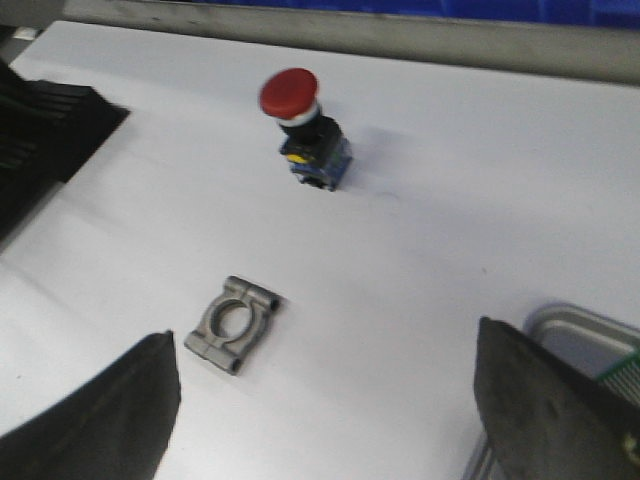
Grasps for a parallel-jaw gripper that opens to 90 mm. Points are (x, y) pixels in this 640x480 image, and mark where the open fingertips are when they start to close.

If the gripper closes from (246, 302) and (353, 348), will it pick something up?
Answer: No

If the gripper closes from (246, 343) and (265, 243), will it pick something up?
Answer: No

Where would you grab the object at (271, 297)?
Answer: [[200, 307], [275, 344]]

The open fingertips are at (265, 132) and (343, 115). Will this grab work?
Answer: Yes

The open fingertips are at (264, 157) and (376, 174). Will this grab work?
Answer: No

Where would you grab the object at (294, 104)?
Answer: [[261, 144], [345, 105]]

